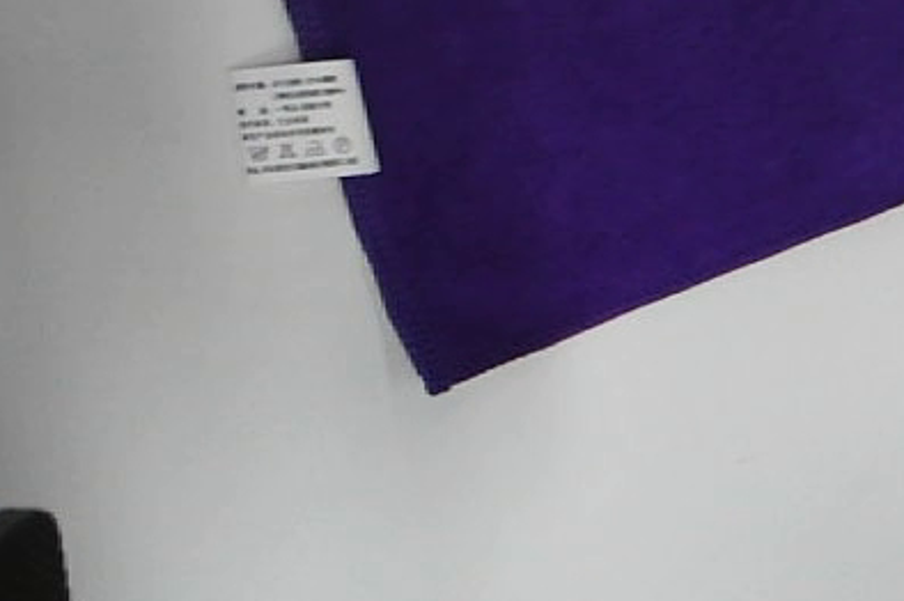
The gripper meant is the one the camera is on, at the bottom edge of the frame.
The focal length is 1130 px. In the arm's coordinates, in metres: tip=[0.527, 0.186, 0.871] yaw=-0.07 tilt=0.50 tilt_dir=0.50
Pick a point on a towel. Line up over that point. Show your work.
Towel: at (664, 33)
Where the gripper would land: (246, 374)
Offset right in the image ≈ 0.106 m
Offset up in the image ≈ 0.081 m
Image right, in the arm's axes = (cos(yaw), sin(yaw)) = (cos(-0.07), sin(-0.07)) = (0.998, -0.070)
Image up, in the arm's axes = (-sin(yaw), cos(yaw)) = (0.070, 0.998)
Move = offset right × image right + offset up × image up = 0.106 × (0.998, -0.070) + 0.081 × (0.070, 0.998) = (0.111, 0.073) m
Target = tip + move = (0.527, 0.186) + (0.111, 0.073) = (0.638, 0.259) m
Distance to move = √(0.111² + 0.073²) = 0.133 m
Already lined up (within 0.02 m)? 0.133 ≥ 0.02, so no
